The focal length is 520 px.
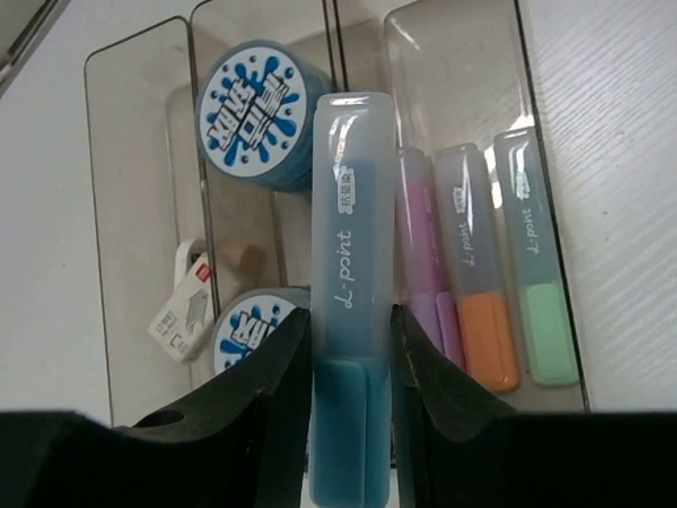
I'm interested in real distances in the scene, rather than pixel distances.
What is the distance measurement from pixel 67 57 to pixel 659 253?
1.398 ft

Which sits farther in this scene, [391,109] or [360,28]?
[360,28]

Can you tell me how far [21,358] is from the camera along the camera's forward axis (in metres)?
0.412

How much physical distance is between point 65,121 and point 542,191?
0.356m

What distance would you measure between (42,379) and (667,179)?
1.398 feet

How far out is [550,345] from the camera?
0.221 meters

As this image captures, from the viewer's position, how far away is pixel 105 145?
383 mm

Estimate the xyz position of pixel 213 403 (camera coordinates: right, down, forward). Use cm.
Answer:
(-1.9, 2.3, 8.2)

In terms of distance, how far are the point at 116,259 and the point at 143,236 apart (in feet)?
0.100

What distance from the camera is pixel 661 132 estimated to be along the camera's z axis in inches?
8.60

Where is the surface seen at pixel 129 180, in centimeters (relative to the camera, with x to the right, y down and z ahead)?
(-14.5, -5.1, 36.9)

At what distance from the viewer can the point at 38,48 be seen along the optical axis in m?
0.428

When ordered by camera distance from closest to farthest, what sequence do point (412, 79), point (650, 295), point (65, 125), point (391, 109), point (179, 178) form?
point (391, 109), point (650, 295), point (412, 79), point (179, 178), point (65, 125)

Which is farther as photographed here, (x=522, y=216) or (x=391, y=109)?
(x=522, y=216)

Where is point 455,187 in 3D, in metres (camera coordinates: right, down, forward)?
(0.057, -0.032, 0.251)

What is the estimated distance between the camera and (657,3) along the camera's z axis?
0.222 metres

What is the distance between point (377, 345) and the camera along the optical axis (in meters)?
0.142

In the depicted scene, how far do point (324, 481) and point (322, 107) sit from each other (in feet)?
0.345

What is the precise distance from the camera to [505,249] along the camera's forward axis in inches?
9.37

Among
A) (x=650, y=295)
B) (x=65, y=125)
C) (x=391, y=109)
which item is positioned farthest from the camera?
(x=65, y=125)

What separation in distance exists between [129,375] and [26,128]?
0.224 m

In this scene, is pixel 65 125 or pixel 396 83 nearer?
pixel 396 83

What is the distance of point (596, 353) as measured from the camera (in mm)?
225
